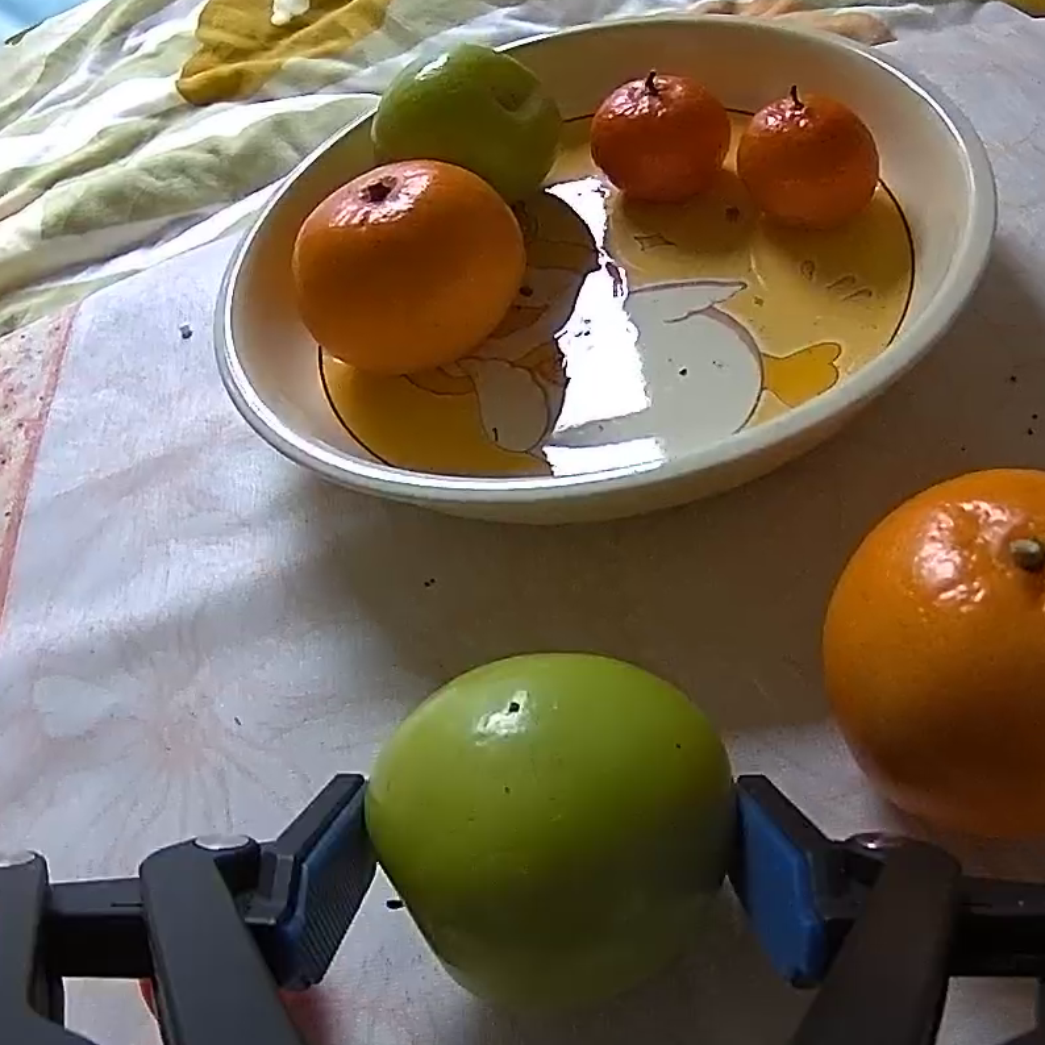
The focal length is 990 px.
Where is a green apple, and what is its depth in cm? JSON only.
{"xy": [548, 823], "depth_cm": 11.4}
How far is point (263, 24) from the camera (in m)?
0.836
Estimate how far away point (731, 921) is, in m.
0.161
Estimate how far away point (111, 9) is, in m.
0.953
